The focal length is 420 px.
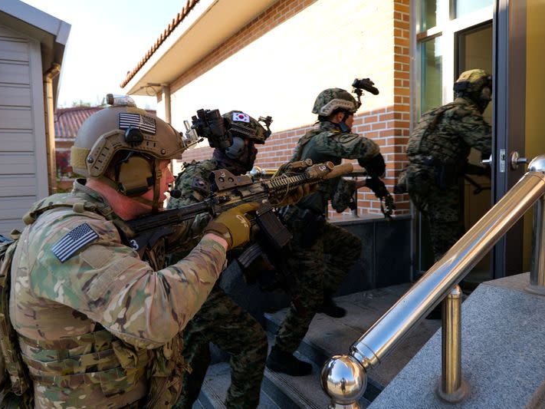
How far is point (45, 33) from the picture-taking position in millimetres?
3726

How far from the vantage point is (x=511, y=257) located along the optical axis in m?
2.71

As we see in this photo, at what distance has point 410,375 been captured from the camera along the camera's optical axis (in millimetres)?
1693

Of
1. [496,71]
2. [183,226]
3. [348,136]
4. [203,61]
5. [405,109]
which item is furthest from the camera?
[203,61]

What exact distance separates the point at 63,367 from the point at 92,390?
131 mm

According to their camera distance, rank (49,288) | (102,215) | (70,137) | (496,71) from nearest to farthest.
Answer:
(49,288) < (102,215) < (496,71) < (70,137)

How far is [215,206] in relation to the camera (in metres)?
2.04

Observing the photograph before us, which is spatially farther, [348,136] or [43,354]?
[348,136]

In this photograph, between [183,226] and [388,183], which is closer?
[183,226]

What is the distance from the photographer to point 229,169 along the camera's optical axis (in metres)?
2.77

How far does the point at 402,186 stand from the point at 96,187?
3.06 metres

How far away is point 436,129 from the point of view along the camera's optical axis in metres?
3.59

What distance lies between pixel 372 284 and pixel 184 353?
2.44m

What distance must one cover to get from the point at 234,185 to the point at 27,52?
2.89 m

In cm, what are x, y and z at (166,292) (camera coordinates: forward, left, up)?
(128, 32, -27)

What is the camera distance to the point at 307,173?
274cm

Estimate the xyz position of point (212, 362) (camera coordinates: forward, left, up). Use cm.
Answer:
(351, 50, -133)

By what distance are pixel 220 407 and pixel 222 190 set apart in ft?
5.43

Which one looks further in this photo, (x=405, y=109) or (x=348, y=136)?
(x=405, y=109)

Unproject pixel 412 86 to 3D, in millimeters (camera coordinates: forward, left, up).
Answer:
(4407, -1480, 1252)

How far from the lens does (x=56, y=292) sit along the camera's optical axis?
1222mm

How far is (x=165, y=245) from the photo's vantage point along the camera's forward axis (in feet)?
6.62

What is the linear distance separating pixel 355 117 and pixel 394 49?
2.78 feet
